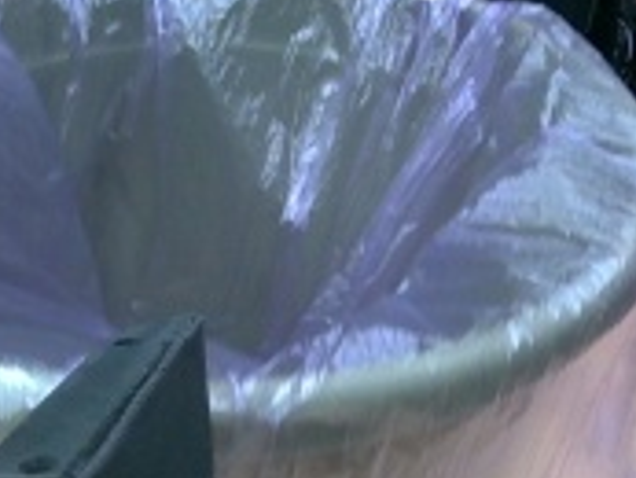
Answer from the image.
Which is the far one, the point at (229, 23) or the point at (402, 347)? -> the point at (229, 23)
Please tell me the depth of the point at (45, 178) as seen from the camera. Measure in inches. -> approximately 9.5 inches
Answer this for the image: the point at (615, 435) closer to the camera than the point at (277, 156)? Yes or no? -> yes
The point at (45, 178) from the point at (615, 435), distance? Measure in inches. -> approximately 6.7 inches
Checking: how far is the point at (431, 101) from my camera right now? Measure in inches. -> approximately 10.6 inches
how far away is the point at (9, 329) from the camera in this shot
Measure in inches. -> approximately 8.4 inches
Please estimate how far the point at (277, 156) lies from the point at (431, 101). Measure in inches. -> approximately 2.3 inches
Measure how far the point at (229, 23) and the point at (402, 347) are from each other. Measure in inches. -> approximately 7.8 inches
